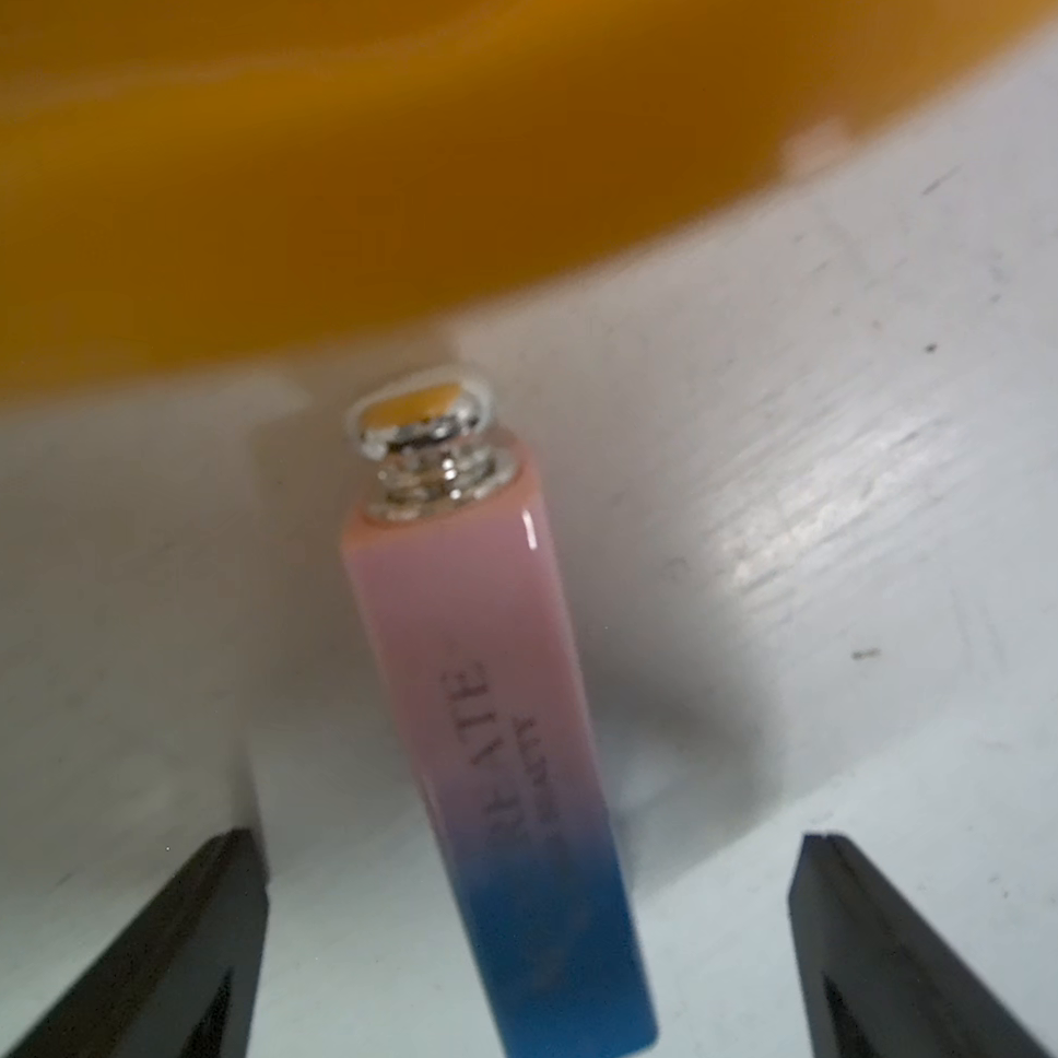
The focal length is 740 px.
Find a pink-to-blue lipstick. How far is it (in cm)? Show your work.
Location: (496, 752)
Edges: (405, 746), (586, 700)
Apparent size = sqrt((586 - 405)^2 + (746 - 700)^2) = 187 px
True size ≈ 2.0 cm
Depth = focal length * true size / apparent size = 740 * 2.0 / 187 = 7.9 cm
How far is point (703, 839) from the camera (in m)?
0.106
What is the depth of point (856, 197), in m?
0.083
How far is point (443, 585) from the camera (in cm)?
7.3
